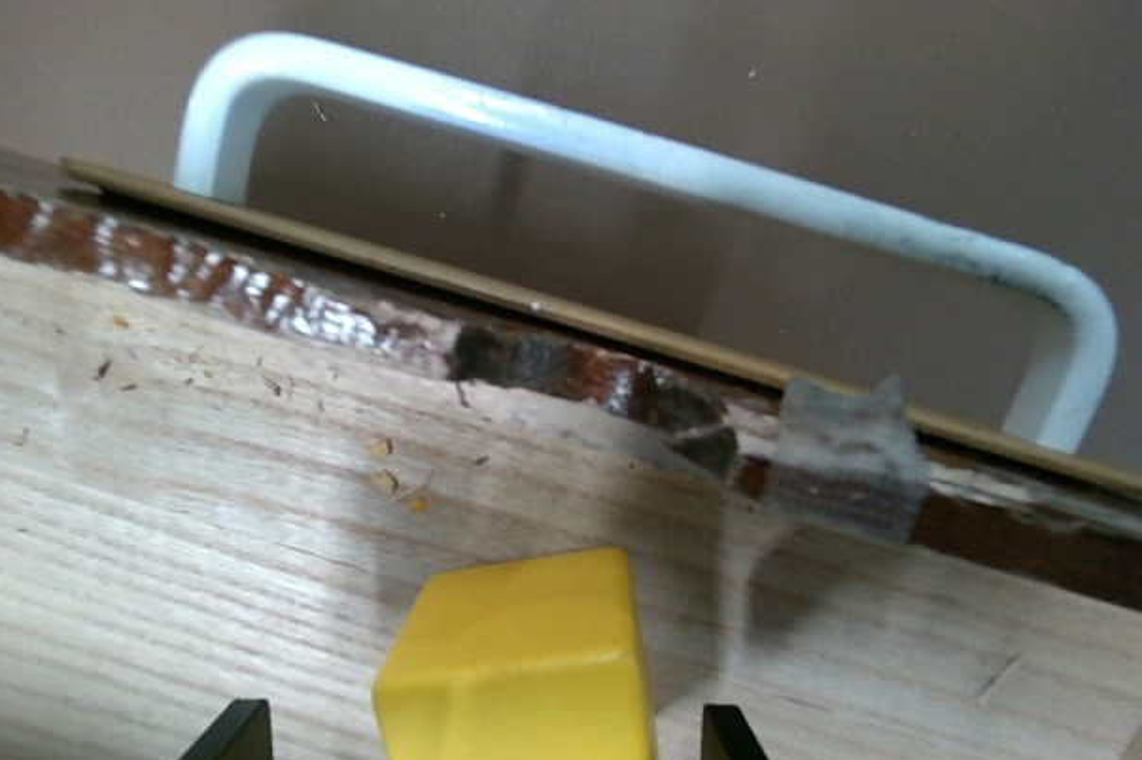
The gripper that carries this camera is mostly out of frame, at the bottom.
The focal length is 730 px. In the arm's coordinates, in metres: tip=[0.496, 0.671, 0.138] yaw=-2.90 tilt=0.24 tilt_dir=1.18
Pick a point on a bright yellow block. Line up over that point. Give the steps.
Bright yellow block: at (528, 717)
Spot straight below the gripper: (493, 722)
Offset right in the image ≈ 0.013 m
Offset up in the image ≈ 0.023 m
Image right, in the arm's axes = (cos(yaw), sin(yaw)) = (cos(-2.90), sin(-2.90)) = (-0.971, -0.239)
Image up, in the arm's axes = (-sin(yaw), cos(yaw)) = (0.239, -0.971)
Move = offset right × image right + offset up × image up = 0.013 × (-0.971, -0.239) + 0.023 × (0.239, -0.971) = (-0.007, -0.025) m
New position = tip + move = (0.496, 0.671) + (-0.007, -0.025) = (0.489, 0.646) m
Distance to move = √((-0.007)² + (-0.025)²) = 0.026 m
Lined up before moving (within 0.02 m)? 0.026 ≥ 0.02, so no
